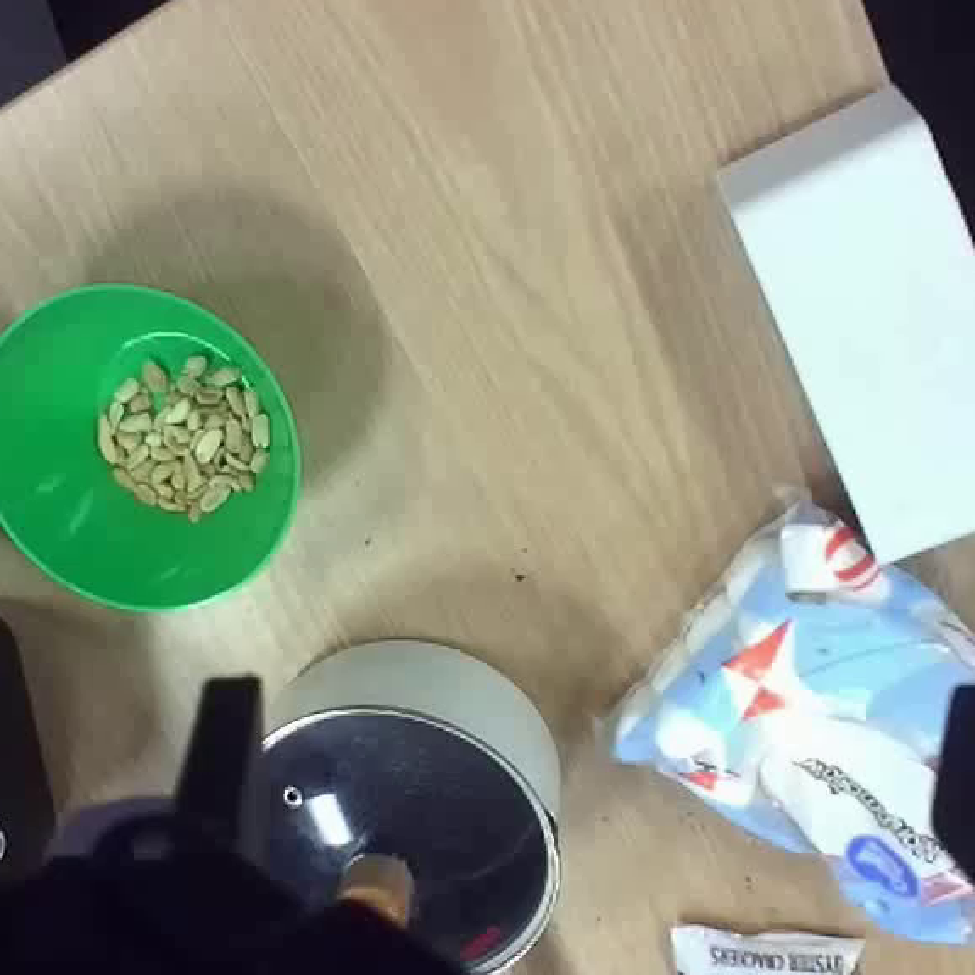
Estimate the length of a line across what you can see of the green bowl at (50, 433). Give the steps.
Physical size ~ 15.5 cm
Edge pixels: (83, 287), (189, 607)
Size in pixels = sqrt((189 - 83)**2 + (607 - 287)**2) = 337 px
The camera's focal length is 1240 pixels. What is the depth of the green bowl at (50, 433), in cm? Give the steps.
Distance = focal length * physical size / size in pixels = 1240 * 15.5 / 337 = 57.0 cm
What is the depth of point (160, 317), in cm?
58.4
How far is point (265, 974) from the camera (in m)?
0.090
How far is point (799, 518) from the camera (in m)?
0.557
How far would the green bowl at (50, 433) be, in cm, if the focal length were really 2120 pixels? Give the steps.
Distance = focal length * physical size / size in pixels = 2120 * 15.5 / 337 = 97.5 cm
